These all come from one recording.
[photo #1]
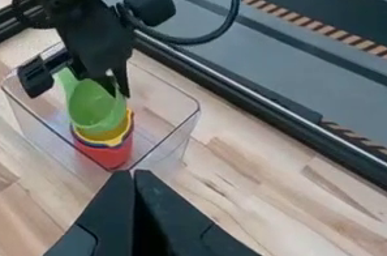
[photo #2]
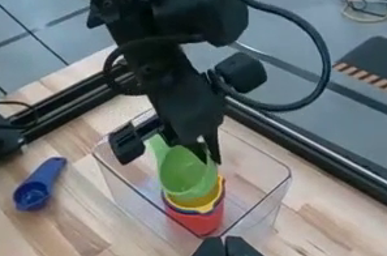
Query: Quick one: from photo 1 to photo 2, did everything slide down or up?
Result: Down
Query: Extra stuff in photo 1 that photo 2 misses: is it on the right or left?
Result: Right
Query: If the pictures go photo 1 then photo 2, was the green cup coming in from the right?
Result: No
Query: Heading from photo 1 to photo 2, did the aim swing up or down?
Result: Up
